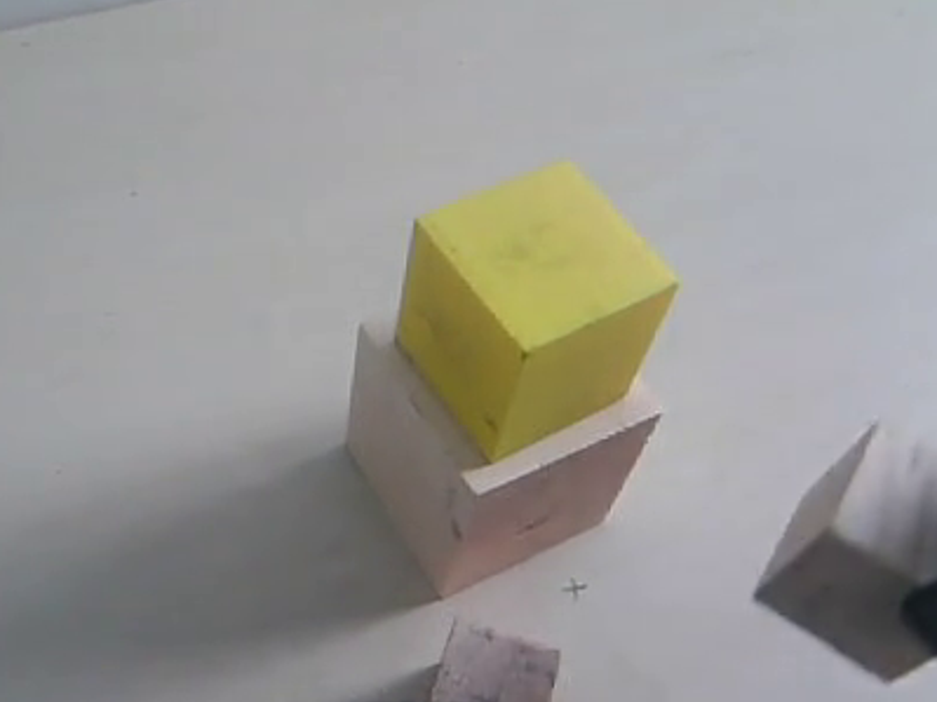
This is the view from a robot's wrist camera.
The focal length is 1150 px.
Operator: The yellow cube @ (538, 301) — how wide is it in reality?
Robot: 8.1 cm
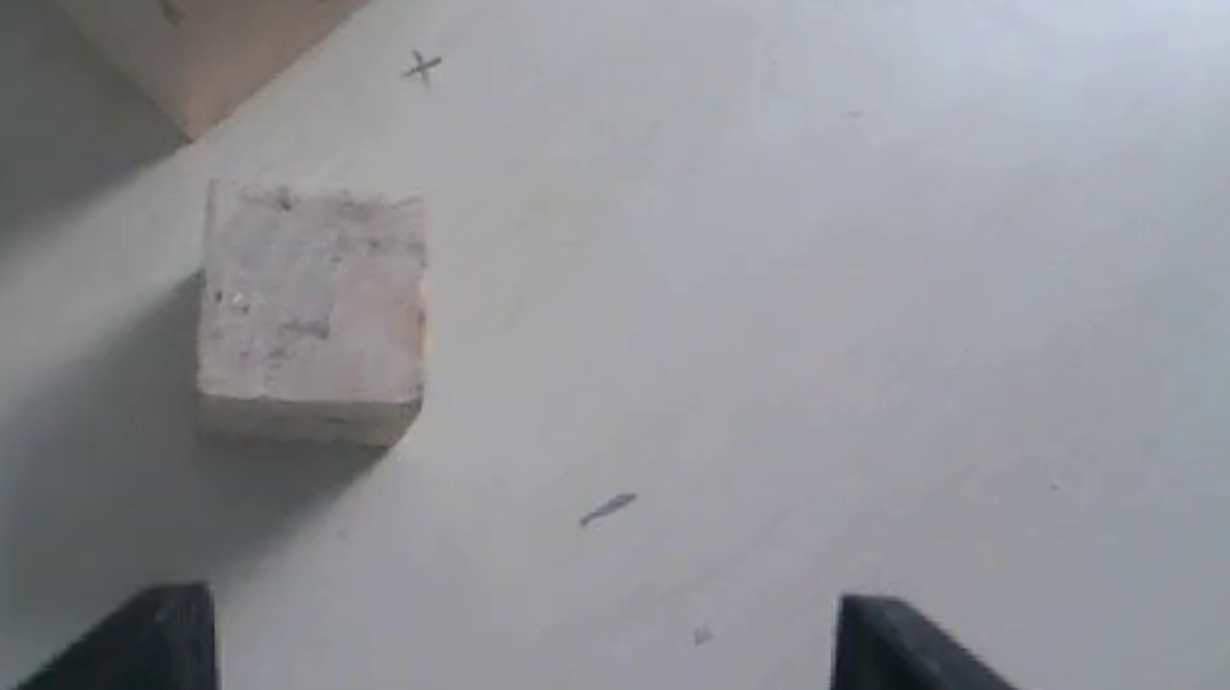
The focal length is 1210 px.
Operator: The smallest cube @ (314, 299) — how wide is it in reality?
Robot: 3.8 cm
